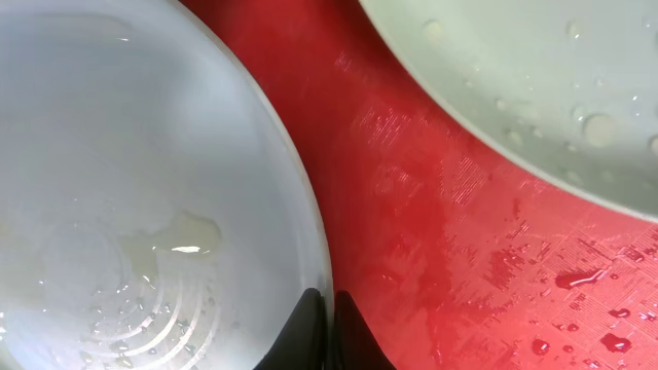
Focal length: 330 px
Check: the spot at (350, 83) nearer than 200 millimetres to camera?
Yes
What's the camera's distance to the spot at (75, 241), in mm?
110 millimetres
From the viewpoint of this shot, is the spot at (315, 315) under 57 millimetres away?
No
Between the spot at (374, 17) and the spot at (269, 33), which is further from where the shot was taken?
The spot at (269, 33)
Say the depth of the spot at (65, 183). (Unit: mm)
106 millimetres
